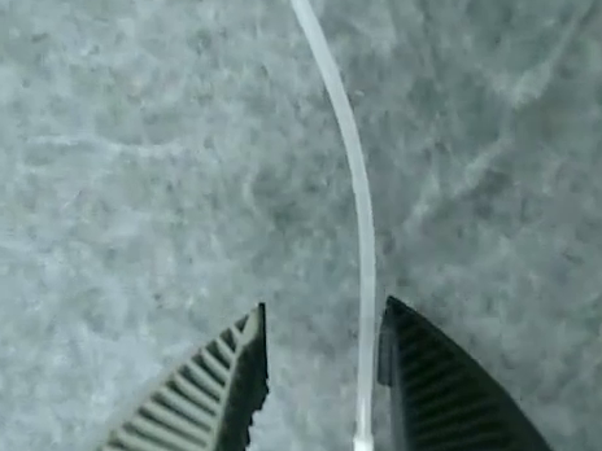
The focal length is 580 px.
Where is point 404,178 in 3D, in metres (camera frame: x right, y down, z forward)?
(0.026, -0.012, 0.147)

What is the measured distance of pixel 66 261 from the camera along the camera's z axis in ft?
0.504

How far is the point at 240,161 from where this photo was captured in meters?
0.149

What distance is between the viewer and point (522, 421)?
0.311 ft

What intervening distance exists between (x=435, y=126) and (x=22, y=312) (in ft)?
0.381

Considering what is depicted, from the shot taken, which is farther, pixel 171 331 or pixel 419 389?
pixel 171 331

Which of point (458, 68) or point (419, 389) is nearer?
point (419, 389)

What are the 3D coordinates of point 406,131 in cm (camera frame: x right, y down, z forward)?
(2.6, -2.3, 14.6)

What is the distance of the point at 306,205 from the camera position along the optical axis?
0.486 feet

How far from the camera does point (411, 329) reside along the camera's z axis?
12.6cm

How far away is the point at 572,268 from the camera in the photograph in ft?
0.476

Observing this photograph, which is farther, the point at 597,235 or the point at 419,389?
the point at 597,235

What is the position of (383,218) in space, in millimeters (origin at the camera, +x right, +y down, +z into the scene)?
(21, -2, 147)

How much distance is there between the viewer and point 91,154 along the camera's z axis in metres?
0.151

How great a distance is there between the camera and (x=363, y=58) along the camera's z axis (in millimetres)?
145

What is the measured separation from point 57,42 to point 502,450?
13.5 cm

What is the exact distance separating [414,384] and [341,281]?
45 mm

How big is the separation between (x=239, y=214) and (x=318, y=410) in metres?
0.056

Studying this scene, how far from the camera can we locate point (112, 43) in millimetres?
149

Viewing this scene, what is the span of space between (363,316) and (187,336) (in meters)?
0.046

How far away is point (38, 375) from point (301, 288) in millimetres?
74
